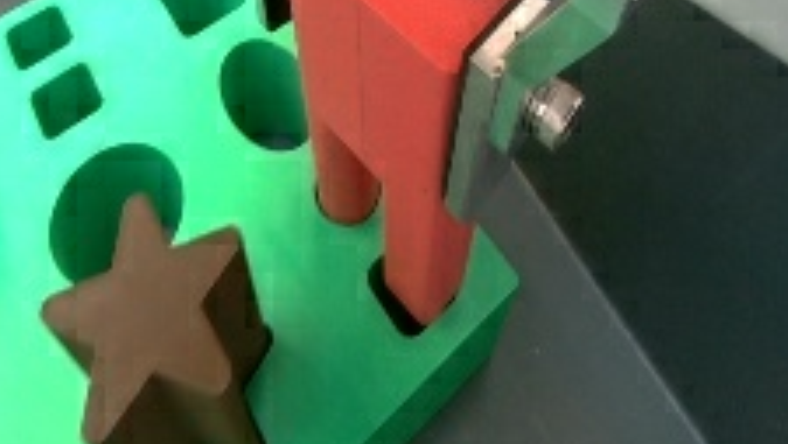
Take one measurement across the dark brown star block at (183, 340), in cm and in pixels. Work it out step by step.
Real span ≈ 5.1 cm
Opposite edges: (89, 372), (258, 315)
Span in the image = sqrt((258 - 89)^2 + (372 - 315)^2) = 178 px
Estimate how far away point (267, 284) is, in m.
0.20
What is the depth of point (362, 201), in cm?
20.0
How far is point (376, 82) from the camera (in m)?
0.13
